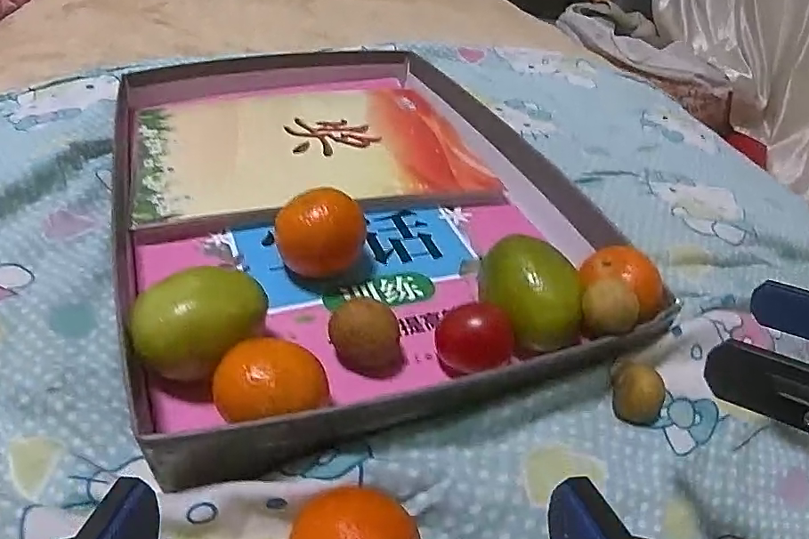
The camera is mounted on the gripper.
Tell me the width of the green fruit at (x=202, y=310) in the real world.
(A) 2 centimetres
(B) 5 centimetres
B
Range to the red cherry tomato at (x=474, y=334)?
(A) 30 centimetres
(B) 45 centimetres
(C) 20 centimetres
C
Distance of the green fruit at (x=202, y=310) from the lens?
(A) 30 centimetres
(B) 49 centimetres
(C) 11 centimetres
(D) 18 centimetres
D
